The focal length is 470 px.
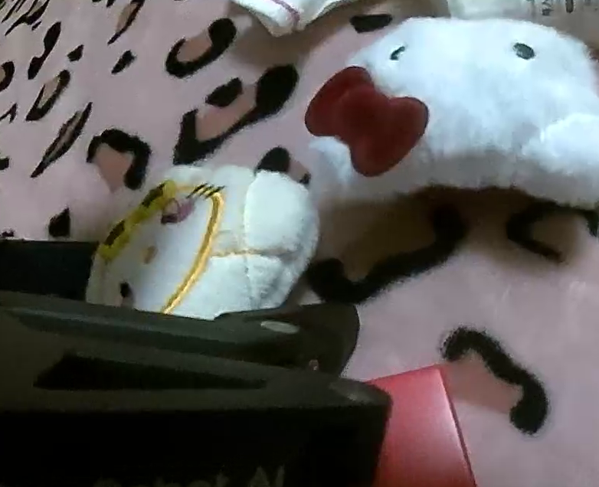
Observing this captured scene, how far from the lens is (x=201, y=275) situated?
0.363ft

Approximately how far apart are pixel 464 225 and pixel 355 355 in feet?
0.156

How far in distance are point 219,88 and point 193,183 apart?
7.1cm

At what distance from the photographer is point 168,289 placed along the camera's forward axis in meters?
0.111

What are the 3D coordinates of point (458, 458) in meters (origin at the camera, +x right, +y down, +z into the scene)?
(0.027, 0.037, 0.072)

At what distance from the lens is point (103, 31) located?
0.236 metres

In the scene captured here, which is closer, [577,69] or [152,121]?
[577,69]

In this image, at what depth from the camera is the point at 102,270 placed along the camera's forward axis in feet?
0.406

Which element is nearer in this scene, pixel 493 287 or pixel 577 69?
pixel 577 69

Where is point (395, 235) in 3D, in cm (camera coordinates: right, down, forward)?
(2.7, -0.3, 13.2)

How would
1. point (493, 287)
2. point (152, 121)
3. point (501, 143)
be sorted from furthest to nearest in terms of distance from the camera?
point (152, 121), point (493, 287), point (501, 143)

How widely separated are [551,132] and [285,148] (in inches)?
3.53

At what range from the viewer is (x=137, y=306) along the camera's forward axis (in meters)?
0.112

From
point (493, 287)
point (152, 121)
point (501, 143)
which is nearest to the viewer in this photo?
point (501, 143)

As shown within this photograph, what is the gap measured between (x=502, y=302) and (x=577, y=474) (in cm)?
4.9

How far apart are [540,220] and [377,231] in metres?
0.047

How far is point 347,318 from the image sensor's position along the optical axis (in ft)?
0.361

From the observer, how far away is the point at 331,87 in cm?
11.0

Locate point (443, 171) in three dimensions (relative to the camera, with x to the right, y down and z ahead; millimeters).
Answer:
(30, -16, 98)

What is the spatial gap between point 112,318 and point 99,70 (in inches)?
7.91

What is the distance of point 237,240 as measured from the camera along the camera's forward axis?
113 millimetres

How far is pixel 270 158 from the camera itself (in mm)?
158

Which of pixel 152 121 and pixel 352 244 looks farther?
pixel 152 121
